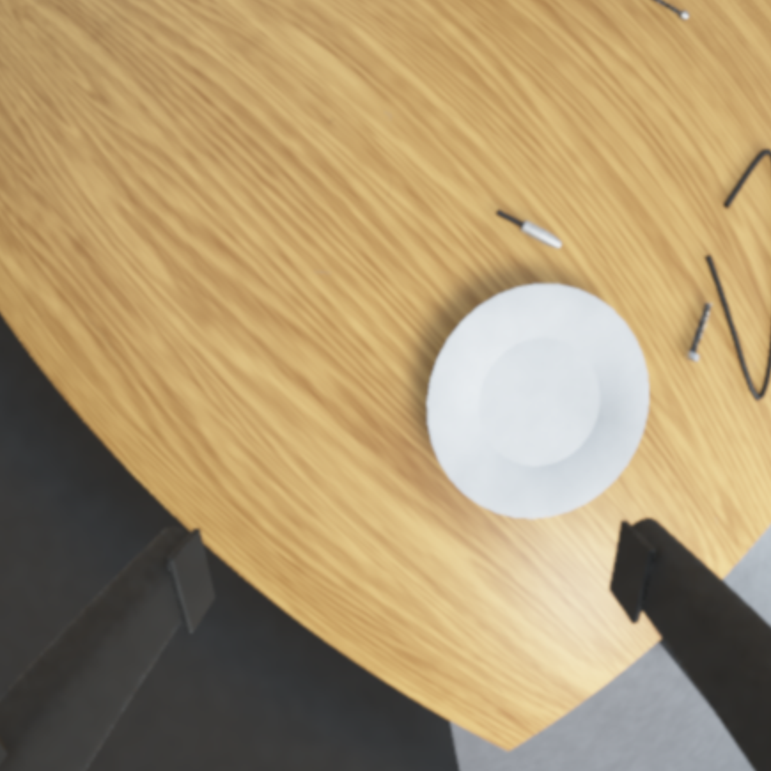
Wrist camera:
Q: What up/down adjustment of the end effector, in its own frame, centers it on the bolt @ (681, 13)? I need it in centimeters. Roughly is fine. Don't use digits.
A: thirty-two centimetres up
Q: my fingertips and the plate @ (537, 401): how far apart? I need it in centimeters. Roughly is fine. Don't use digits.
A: twenty centimetres
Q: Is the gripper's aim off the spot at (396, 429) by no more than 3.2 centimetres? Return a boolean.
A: true
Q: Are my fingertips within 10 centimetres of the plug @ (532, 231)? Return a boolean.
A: false
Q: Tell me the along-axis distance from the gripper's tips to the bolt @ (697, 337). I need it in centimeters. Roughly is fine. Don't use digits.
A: nineteen centimetres
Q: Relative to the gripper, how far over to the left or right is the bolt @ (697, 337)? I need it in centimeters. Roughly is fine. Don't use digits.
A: twenty centimetres right
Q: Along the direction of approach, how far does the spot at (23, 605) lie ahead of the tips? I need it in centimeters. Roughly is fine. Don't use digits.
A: seven centimetres
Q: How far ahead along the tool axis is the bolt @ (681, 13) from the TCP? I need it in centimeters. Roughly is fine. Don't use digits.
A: nineteen centimetres
